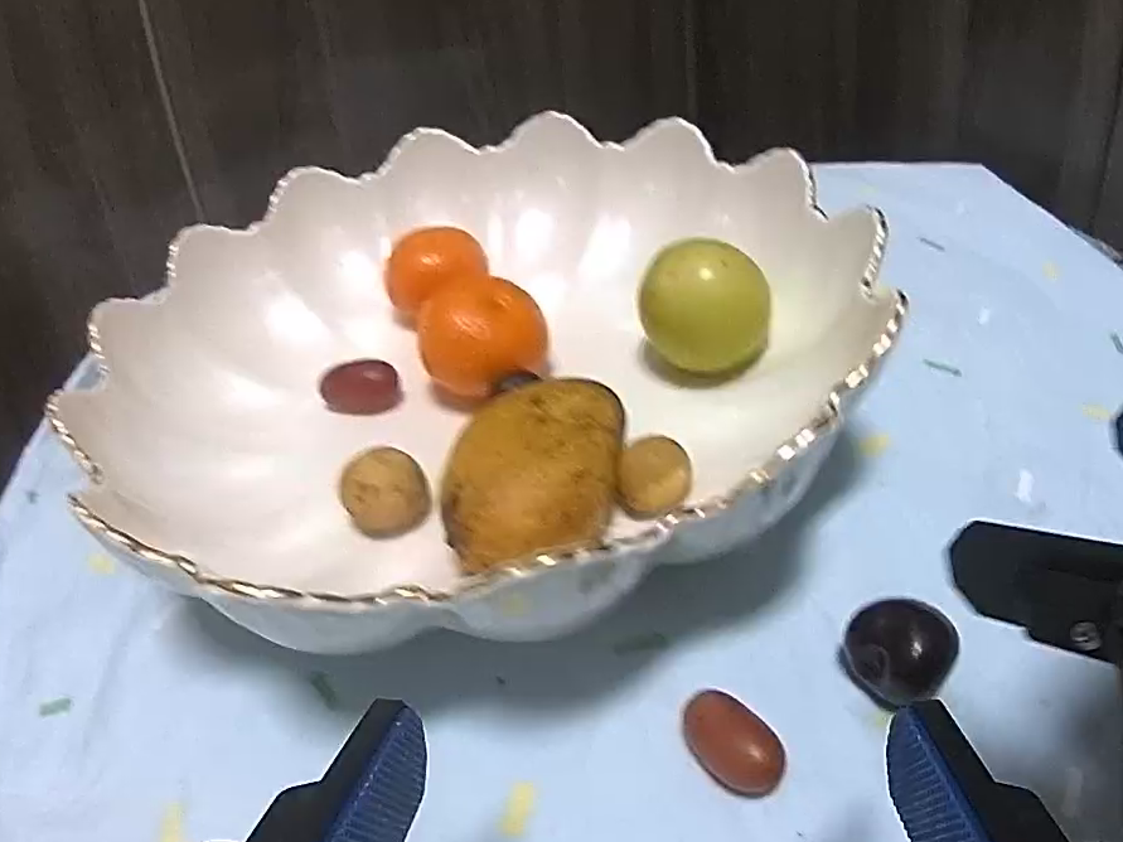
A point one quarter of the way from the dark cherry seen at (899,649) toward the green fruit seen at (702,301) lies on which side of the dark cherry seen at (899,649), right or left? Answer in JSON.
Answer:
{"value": "left"}
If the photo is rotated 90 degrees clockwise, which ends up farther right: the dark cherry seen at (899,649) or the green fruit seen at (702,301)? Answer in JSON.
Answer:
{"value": "the green fruit"}
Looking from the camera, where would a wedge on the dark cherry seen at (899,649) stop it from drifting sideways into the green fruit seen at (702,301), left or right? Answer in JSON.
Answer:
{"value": "left"}
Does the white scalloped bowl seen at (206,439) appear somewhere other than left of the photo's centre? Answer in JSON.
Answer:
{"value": "no"}
